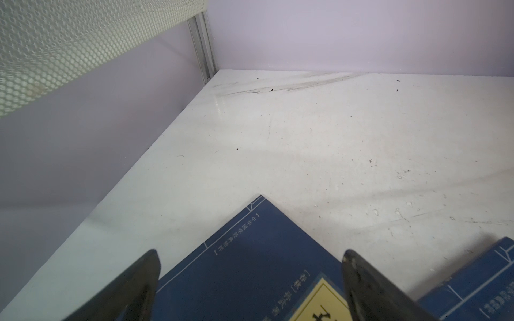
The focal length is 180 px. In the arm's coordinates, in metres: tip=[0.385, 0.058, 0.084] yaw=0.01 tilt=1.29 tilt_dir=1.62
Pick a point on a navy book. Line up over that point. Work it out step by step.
Navy book: pixel (259, 273)
Spot straight below the gripper: (258, 289)
Offset right in the image ≈ 0.001 m
Offset up in the image ≈ 0.010 m
Image right, in the arm's axes = (cos(yaw), sin(yaw)) = (cos(0.01), sin(0.01)) = (1.000, 0.010)
Image up, in the arm's axes = (-sin(yaw), cos(yaw)) = (-0.010, 1.000)
Move = offset right · image right + offset up · image up = 0.001 · (1.000, 0.010) + 0.010 · (-0.010, 1.000) = (0.001, 0.010) m
Goal = tip + move = (0.385, 0.058) + (0.001, 0.010) = (0.386, 0.068) m
Distance to move = √(0.001² + 0.010²) = 0.010 m
Lined up before moving (within 0.02 m)? 0.010 < 0.02, so yes
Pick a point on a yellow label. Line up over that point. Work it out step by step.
Yellow label: pixel (324, 305)
Spot straight below the gripper: (258, 289)
Offset right in the image ≈ 0.041 m
Offset up in the image ≈ -0.010 m
Image right, in the arm's axes = (cos(yaw), sin(yaw)) = (cos(0.01), sin(0.01)) = (1.000, 0.010)
Image up, in the arm's axes = (-sin(yaw), cos(yaw)) = (-0.010, 1.000)
Move = offset right · image right + offset up · image up = 0.041 · (1.000, 0.010) + (-0.010) · (-0.010, 1.000) = (0.041, -0.010) m
Goal = tip + move = (0.385, 0.058) + (0.041, -0.010) = (0.426, 0.048) m
Distance to move = √(0.041² + (-0.010)²) = 0.042 m
Lined up before moving (within 0.02 m)? 0.042 ≥ 0.02, so no
